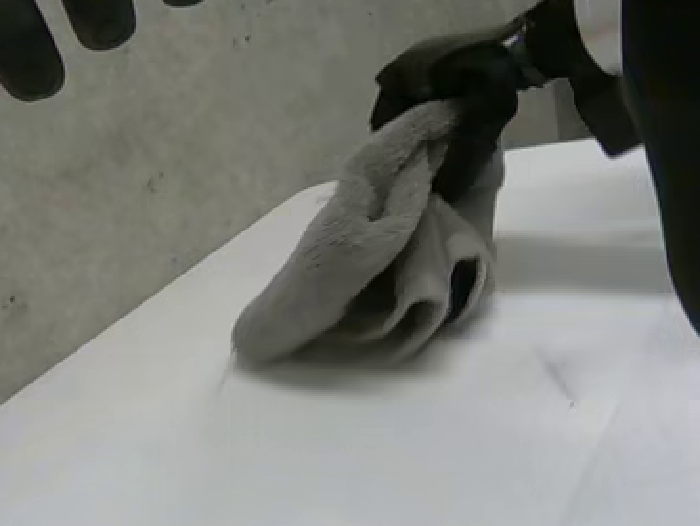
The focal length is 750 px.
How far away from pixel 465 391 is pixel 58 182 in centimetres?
48.9

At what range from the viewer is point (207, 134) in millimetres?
892

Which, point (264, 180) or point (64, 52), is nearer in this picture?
point (64, 52)

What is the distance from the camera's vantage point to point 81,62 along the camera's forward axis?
76.1 centimetres

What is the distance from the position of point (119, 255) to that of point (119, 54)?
217 mm

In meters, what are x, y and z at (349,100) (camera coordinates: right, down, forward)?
(-0.002, -0.241, 1.110)

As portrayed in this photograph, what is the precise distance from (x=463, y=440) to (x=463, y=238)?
5.64 inches

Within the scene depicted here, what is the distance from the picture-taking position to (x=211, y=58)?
35.50 inches

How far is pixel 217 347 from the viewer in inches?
24.36

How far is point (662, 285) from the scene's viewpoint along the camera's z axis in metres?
0.47

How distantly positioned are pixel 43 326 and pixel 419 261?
16.68 inches

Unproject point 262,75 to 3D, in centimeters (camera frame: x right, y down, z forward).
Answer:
(-11.3, -24.4, 96.9)

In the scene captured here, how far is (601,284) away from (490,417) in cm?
14.5

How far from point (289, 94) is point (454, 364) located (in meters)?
0.63

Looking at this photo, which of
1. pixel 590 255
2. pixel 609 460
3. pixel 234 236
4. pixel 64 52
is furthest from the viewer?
pixel 234 236

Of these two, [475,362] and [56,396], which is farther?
[56,396]

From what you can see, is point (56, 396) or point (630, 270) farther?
point (56, 396)

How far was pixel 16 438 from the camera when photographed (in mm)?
593

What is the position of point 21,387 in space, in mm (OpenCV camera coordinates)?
(-310, 117, 698)

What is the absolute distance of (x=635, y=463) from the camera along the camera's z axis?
13.46 inches

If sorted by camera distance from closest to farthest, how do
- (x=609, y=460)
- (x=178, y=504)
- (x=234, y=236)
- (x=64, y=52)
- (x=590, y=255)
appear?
(x=609, y=460) < (x=178, y=504) < (x=590, y=255) < (x=64, y=52) < (x=234, y=236)

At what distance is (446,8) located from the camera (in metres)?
1.34

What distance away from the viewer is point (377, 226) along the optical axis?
463 millimetres
